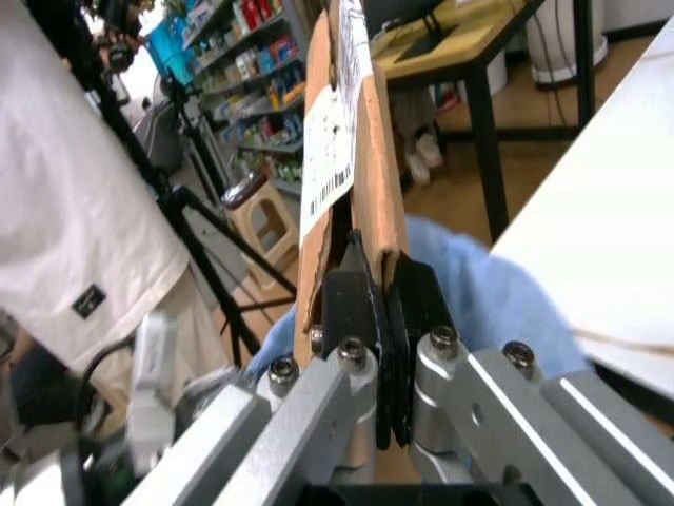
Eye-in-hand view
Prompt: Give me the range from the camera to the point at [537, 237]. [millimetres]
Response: It's 359 millimetres away.

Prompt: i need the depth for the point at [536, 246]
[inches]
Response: Roughly 13.9 inches.

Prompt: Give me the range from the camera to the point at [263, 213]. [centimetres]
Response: Close to 261.4 centimetres.

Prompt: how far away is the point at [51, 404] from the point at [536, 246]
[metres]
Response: approx 2.182 metres

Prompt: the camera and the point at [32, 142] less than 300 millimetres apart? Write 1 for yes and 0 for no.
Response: 0

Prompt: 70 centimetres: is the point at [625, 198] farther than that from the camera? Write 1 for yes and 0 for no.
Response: 0

